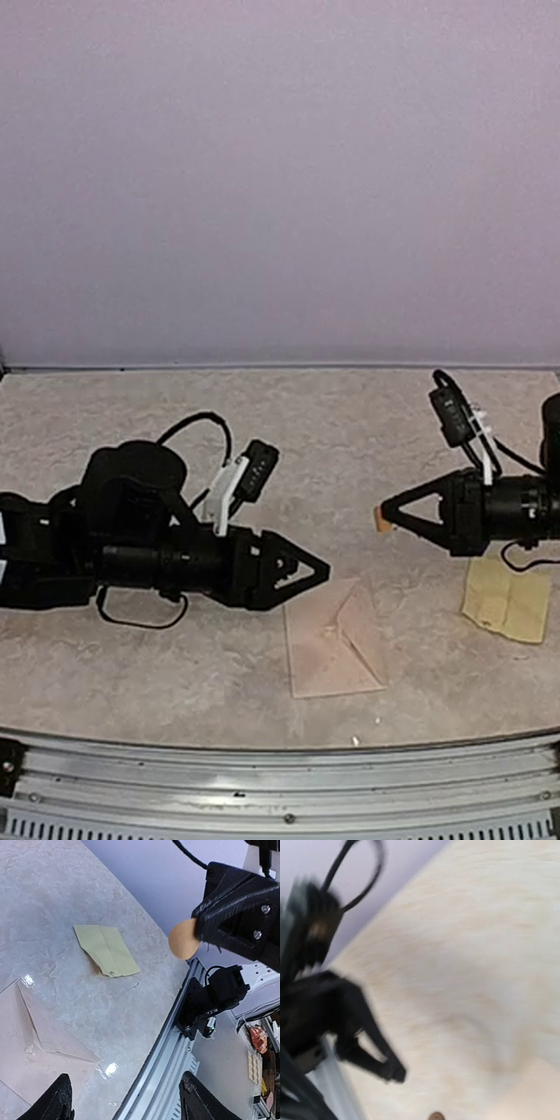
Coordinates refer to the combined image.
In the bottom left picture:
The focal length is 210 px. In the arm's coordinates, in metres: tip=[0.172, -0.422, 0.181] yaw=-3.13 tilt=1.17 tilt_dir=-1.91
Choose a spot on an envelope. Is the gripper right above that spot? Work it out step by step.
Envelope: at (107, 951)
Where the gripper would land: (33, 1087)
Offset right in the image ≈ 0.094 m
Offset up in the image ≈ 0.252 m
Image right, in the arm's axes = (cos(yaw), sin(yaw)) = (cos(-3.13), sin(-3.13)) = (-1.000, -0.012)
Image up, in the arm's axes = (-sin(yaw), cos(yaw)) = (0.012, -1.000)
Move = offset right × image right + offset up × image up = 0.094 × (-1.000, -0.012) + 0.252 × (0.012, -1.000) = (-0.091, -0.253) m
Target = tip + move = (0.172, -0.422) + (-0.091, -0.253) = (0.081, -0.675) m
Length of the move = √((-0.091)² + (-0.253)²) = 0.269 m
Lined up (within 0.02 m)? 0.269 ≥ 0.02, so no
